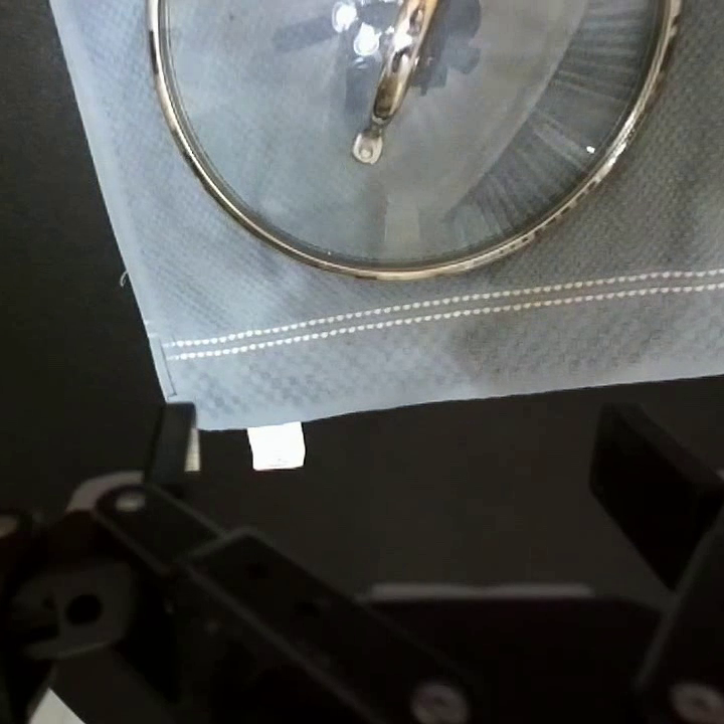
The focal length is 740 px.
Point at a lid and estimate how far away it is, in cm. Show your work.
Position in the image: (398, 127)
Endpoints: (177, 139), (627, 139)
Apparent size = 627 - 177 = 450 px
True size ≈ 22.7 cm
Distance = focal length * true size / apparent size = 740 * 22.7 / 450 = 37.3 cm
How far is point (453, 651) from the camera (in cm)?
8.5
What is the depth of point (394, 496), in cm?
47.6
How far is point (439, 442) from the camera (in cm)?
45.7
